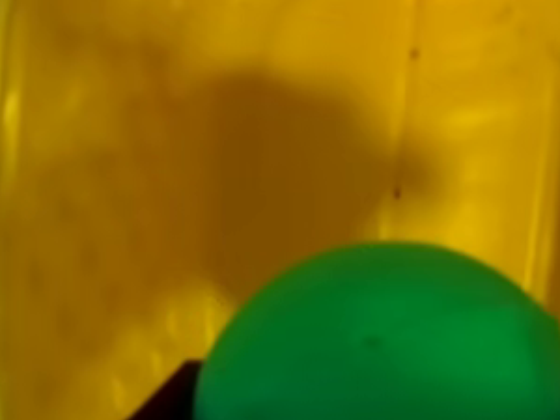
Checking: how far is the spot at pixel (99, 413) from my camera right now, in centimetres? Answer in a sentence. Answer: From the look of it, the spot at pixel (99, 413) is 19.0 centimetres from the camera.
I need to know which of the spot at pixel (107, 415) and the spot at pixel (463, 213) is farther from the camera. Answer in a sentence. Answer: Out of the spot at pixel (107, 415) and the spot at pixel (463, 213), the one further from the camera is the spot at pixel (463, 213).
What's nearer the camera in this picture, the spot at pixel (84, 58) or the spot at pixel (437, 210)? Answer in a sentence. Answer: Of the spot at pixel (84, 58) and the spot at pixel (437, 210), the one in front from the camera's view is the spot at pixel (84, 58).
How far off is the spot at pixel (435, 56) from whoever took this picture, in centimetres? Answer in a sentence. Answer: In this image, the depth of the spot at pixel (435, 56) is roughly 22.5 centimetres.
Give me the depth of the spot at pixel (348, 185). Answer in centimetres. Answer in a sentence. Answer: The camera depth at the spot at pixel (348, 185) is 23.5 centimetres.
